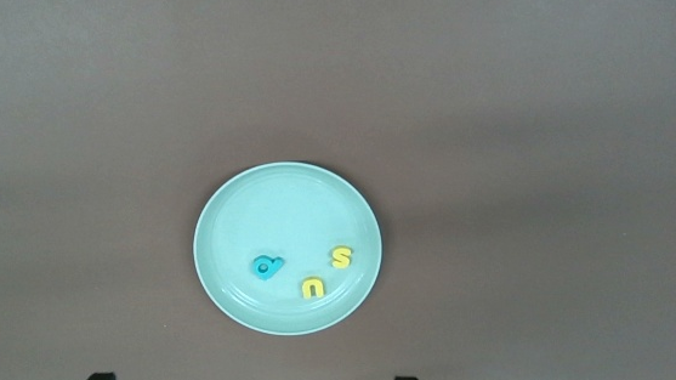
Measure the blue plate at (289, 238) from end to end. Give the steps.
Real size ≈ 19.7 cm
Edge pixels: (194, 248), (381, 248)
Size in the image = 381 − 194 = 187 px
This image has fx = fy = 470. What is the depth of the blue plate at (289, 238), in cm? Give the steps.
Depth = focal length × real size / size in the image = 470 × 19.7 / 187 = 49.5 cm
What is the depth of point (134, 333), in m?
0.56
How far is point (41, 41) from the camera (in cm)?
45.3
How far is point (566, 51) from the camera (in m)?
0.45
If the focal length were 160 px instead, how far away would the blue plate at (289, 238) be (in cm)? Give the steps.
Depth = focal length × real size / size in the image = 160 × 19.7 / 187 = 16.9 cm
